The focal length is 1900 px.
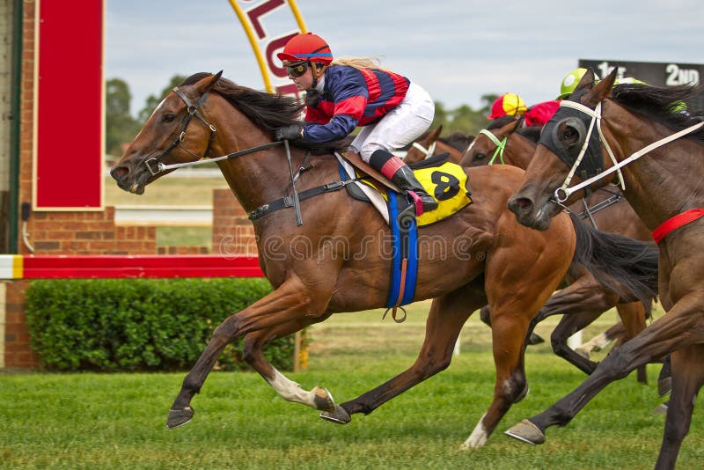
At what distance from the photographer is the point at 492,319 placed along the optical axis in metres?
10.9

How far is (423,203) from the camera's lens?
10523 millimetres

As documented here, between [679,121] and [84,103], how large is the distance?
10.4 meters

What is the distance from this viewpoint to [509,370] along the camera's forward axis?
1084 cm

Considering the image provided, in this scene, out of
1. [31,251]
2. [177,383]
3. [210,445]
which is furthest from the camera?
[31,251]

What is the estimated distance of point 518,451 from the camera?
402 inches

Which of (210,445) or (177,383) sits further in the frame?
(177,383)

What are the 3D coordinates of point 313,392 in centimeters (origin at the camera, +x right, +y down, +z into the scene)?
(-21, 87, 1044)

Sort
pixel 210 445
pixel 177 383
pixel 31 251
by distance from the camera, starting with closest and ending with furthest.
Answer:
pixel 210 445
pixel 177 383
pixel 31 251

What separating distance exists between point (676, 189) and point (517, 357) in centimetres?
233

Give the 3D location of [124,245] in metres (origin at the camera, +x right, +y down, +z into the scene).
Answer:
(-2.28, 0.10, 19.05)

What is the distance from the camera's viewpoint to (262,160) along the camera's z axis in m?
10.5

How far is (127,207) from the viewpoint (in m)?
27.4

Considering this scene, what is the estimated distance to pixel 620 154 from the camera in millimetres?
8836

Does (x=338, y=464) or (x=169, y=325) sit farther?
(x=169, y=325)

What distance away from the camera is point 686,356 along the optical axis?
8945mm

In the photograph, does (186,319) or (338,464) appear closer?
(338,464)

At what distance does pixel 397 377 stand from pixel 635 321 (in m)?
3.06

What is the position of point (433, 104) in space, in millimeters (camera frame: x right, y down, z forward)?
(495, -794, 11539)

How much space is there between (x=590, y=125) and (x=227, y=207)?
11.0m

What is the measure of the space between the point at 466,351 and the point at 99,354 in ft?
18.8

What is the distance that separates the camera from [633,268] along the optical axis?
1200 cm

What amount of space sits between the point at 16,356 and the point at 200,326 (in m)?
1.58
